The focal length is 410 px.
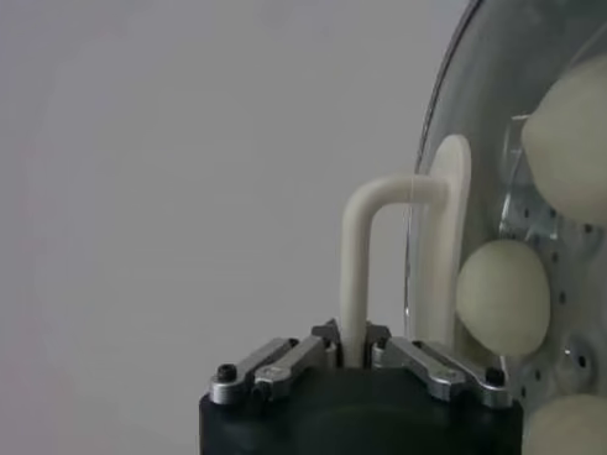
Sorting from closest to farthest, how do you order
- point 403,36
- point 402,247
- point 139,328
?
point 403,36
point 402,247
point 139,328

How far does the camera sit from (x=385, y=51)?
50.7cm

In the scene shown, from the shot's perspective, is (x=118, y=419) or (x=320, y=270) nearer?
(x=320, y=270)

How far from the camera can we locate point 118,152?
567 mm

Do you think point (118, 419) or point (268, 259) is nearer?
point (268, 259)

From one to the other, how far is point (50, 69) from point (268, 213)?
34.3cm

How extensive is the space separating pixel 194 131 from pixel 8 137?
25.6 cm

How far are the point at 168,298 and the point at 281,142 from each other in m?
0.269

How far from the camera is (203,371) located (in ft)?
1.955

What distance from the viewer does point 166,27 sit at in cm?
53.8

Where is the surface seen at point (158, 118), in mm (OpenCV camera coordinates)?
(-191, -145, 556)

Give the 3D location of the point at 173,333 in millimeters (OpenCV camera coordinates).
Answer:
(-184, 151, 592)

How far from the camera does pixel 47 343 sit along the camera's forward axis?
608 mm

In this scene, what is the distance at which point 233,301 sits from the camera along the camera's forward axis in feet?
1.901

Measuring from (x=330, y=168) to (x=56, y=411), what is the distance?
53.6cm

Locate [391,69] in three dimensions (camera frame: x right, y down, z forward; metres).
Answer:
(0.113, -0.201, 0.511)

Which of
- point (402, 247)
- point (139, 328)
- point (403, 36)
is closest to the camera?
point (403, 36)

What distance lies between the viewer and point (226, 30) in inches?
20.70

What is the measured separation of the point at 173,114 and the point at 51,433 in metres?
0.502

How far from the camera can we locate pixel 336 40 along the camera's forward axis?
0.513m

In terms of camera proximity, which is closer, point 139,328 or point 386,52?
point 386,52

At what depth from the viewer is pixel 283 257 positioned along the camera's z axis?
22.27 inches

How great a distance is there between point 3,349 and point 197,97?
458mm
